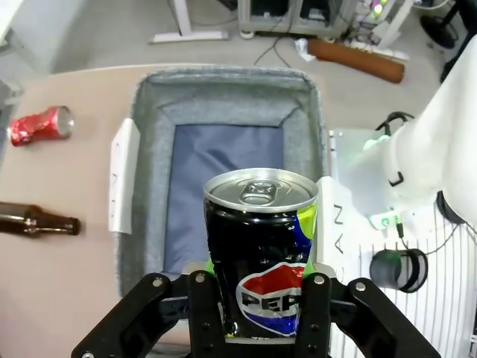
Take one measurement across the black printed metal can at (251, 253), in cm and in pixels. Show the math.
True span: about 4.3 cm
Endpoints: (210, 253), (309, 253)
Span in pixels = 309 - 210 = 99 px
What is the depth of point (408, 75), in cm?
129.5
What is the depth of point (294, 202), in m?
0.112
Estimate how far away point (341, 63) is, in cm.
127.9
